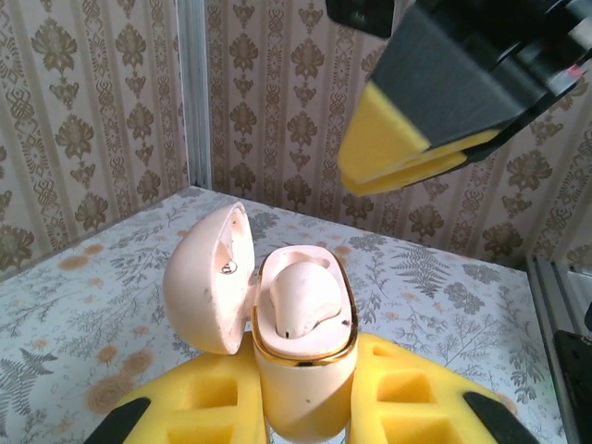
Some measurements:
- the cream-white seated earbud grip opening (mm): 14
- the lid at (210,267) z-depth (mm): 65
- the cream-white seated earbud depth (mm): 70
